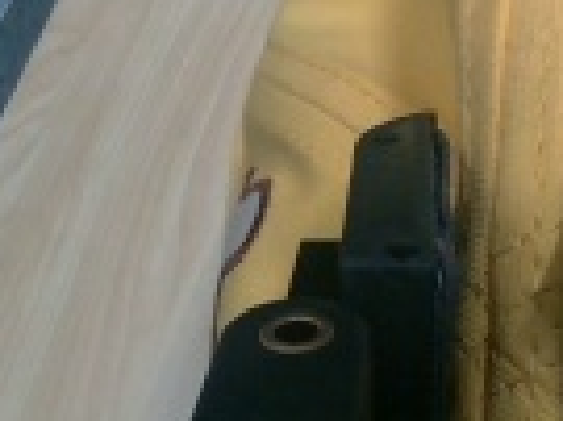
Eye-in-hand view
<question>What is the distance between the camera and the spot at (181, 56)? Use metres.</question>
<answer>approx. 0.496 m</answer>
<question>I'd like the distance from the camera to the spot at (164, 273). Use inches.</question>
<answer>approx. 18.5 in</answer>
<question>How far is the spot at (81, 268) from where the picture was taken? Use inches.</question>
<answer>approx. 19.2 in</answer>
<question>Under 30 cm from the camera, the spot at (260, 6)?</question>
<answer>no</answer>
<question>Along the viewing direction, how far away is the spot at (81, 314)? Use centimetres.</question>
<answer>approx. 48.3 cm</answer>
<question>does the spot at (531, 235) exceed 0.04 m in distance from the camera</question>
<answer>yes</answer>
